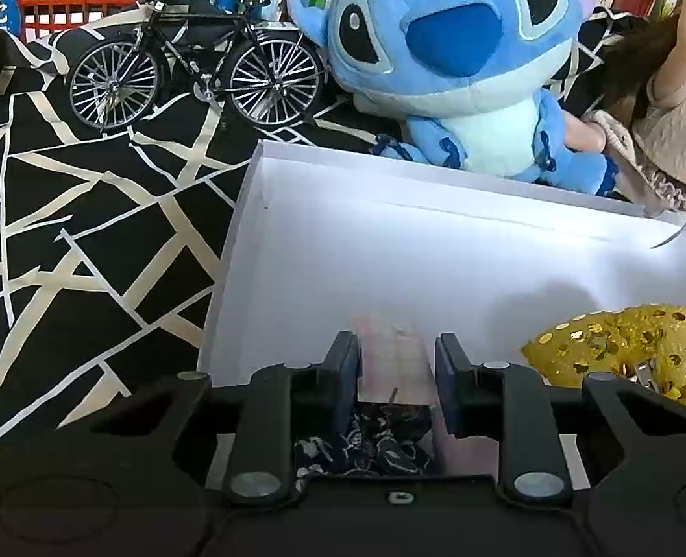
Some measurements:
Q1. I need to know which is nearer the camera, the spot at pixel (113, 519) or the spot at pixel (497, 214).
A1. The spot at pixel (113, 519)

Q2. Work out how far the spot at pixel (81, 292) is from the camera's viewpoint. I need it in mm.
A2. 198 mm

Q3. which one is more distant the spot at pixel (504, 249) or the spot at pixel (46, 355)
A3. The spot at pixel (504, 249)

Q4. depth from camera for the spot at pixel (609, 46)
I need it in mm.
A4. 308 mm

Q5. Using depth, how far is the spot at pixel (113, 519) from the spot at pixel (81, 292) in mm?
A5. 171 mm

